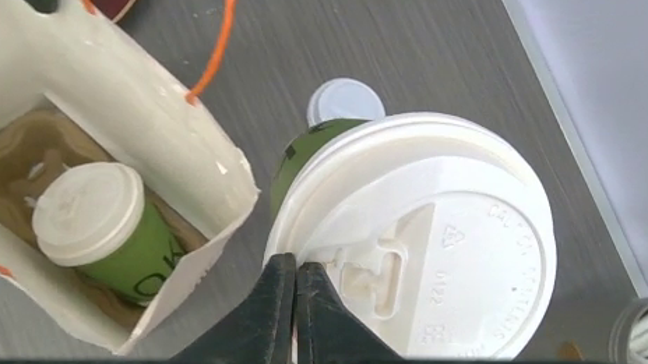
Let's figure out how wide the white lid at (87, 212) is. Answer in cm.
8.6 centimetres
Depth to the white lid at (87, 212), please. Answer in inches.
16.0 inches
